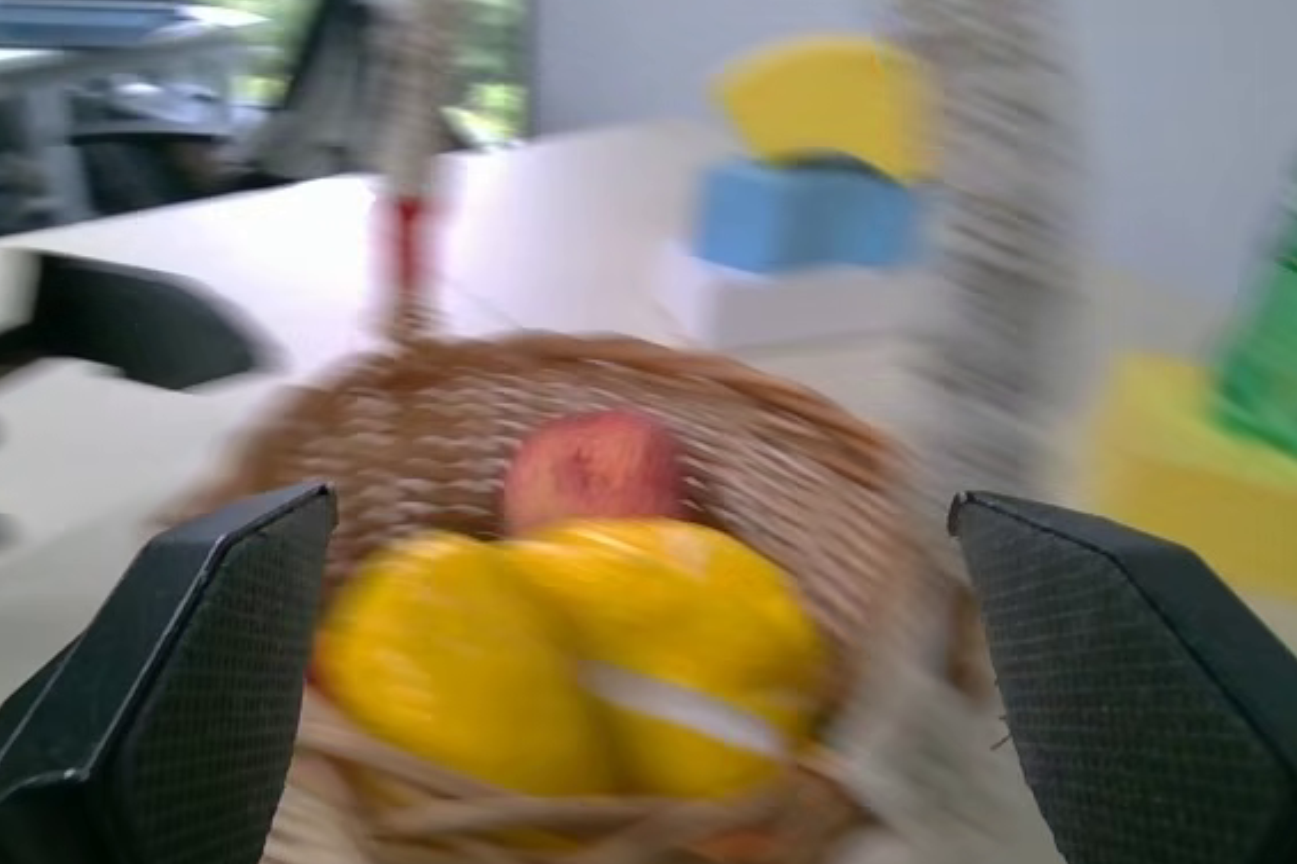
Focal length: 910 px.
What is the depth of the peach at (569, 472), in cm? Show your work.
Physical span ≈ 5.4 cm
Edge pixels: (504, 479), (682, 461)
Span in pixels = √((682 - 504)² + (479 - 461)²) = 179 px
Distance from the camera = focal length × physical span / span in pixels = 910 × 5.4 / 179 = 27.5 cm
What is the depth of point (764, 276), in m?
0.484
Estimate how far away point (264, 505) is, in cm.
8.9
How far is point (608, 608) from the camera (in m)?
0.208
